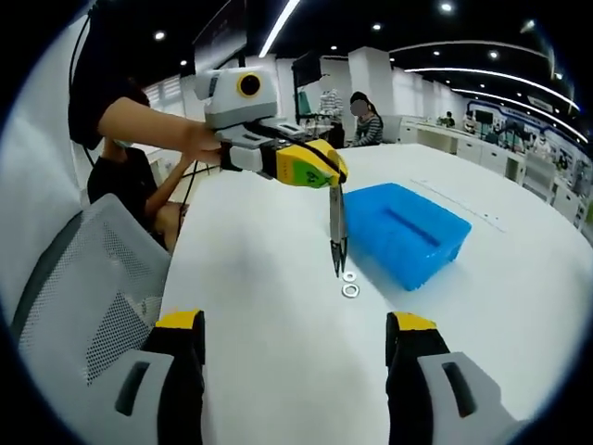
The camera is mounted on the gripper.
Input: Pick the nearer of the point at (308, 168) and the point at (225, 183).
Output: point at (308, 168)
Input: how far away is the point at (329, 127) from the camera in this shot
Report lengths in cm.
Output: 212.4
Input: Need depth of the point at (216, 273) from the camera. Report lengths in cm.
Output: 24.2
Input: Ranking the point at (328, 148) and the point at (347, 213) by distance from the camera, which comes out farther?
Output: point at (347, 213)
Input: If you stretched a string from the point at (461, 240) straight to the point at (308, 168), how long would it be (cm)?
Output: 19.2
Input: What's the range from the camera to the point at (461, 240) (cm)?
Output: 16.5
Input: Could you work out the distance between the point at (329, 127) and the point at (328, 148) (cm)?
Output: 229.5
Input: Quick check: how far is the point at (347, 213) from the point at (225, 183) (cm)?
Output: 45.4
